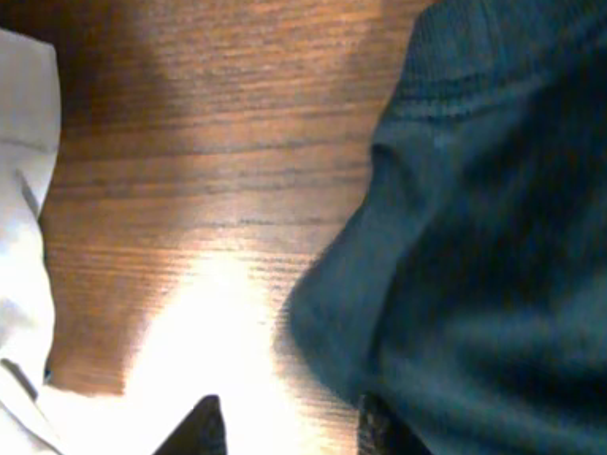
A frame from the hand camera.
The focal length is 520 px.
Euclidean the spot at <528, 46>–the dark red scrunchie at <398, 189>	Not in view.
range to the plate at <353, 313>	No plate in this image.
